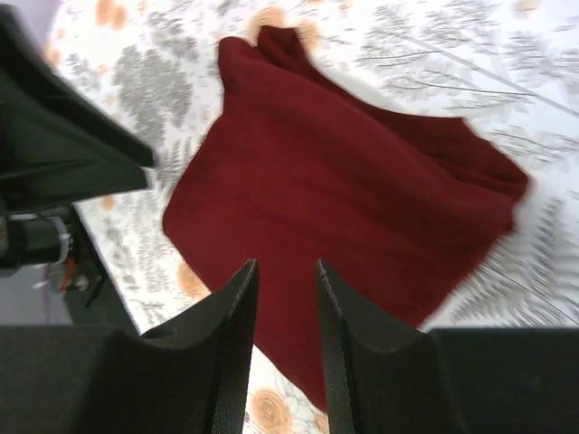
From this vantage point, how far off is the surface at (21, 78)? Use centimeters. Looks like 20.4 cm.
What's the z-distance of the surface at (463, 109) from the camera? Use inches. It's about 8.5 in away.
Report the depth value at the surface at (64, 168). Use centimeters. It's 21.0 cm away.
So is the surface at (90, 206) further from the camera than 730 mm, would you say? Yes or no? no
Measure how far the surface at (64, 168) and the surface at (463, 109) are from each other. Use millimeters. That's roughly 243 mm.
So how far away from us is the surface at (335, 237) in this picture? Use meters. Depth: 0.244 m.
